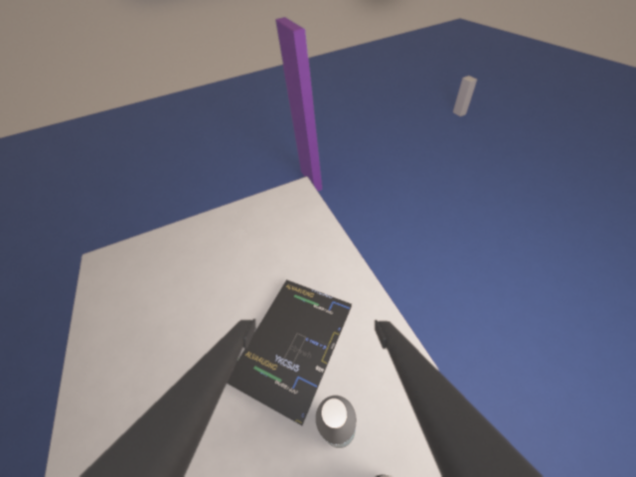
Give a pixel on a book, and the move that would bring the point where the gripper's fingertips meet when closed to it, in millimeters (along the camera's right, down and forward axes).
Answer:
[291, 350], offset (-50, 172, 392)

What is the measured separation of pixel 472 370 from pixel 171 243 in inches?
56.01

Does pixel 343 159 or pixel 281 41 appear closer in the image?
pixel 281 41

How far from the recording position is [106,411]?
1.683 ft

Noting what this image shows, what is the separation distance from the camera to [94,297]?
67.7cm

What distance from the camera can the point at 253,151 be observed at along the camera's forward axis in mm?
2733

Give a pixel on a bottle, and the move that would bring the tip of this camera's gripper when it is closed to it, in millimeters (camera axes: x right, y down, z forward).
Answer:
(336,420), offset (24, 175, 187)

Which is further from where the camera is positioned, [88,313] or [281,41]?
[281,41]

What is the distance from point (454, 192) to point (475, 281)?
0.78m

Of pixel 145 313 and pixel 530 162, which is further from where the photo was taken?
pixel 530 162

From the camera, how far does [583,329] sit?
1.41 metres

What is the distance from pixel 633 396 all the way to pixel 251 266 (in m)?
1.74

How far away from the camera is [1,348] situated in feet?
5.39

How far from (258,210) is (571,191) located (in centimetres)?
234.9

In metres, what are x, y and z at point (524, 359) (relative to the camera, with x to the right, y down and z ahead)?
(0.998, 0.585, 1.347)

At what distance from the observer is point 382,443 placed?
0.45 m

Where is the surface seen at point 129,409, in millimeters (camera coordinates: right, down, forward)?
(-346, 315, 512)

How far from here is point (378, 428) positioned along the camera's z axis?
1.505 feet

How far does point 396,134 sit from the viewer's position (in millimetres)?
2689
